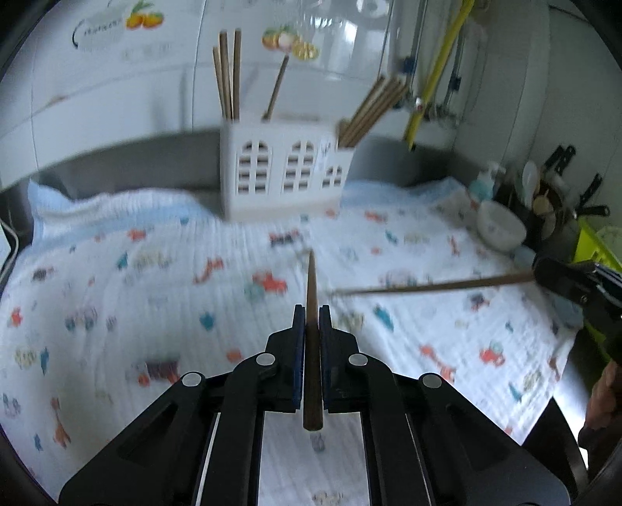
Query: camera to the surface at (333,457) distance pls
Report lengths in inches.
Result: Approx. 4.9 in
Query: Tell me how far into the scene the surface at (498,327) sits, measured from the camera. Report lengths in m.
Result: Approx. 0.237 m
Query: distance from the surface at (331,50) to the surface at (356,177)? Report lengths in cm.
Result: Approx. 26.2 cm
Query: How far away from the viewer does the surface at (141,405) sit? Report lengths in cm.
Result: Approx. 12.1 cm
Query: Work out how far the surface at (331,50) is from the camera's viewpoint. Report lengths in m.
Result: Approx. 0.303 m
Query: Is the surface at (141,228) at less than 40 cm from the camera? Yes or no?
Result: Yes
